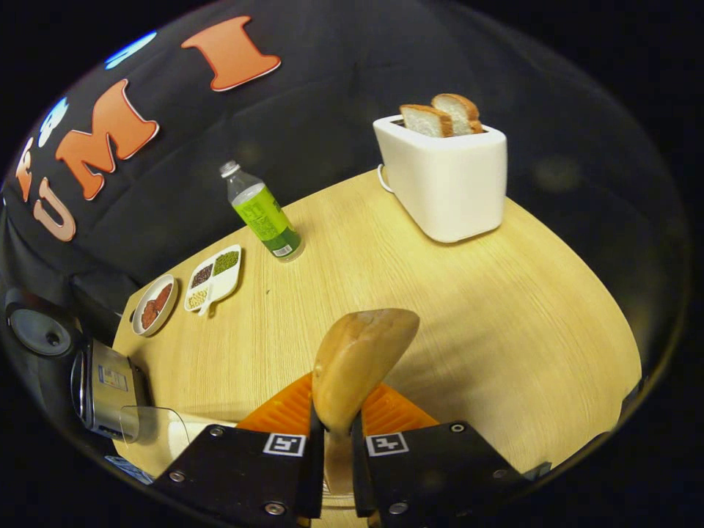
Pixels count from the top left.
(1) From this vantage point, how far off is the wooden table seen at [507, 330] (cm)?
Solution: 19.7 cm
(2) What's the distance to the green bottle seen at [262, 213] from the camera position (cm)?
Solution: 31.4 cm
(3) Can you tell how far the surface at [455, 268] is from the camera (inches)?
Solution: 10.8 in
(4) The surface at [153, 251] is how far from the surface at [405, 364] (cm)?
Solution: 77.3 cm
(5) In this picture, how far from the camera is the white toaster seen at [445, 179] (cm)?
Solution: 21.9 cm
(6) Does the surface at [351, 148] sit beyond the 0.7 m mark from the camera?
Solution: nope
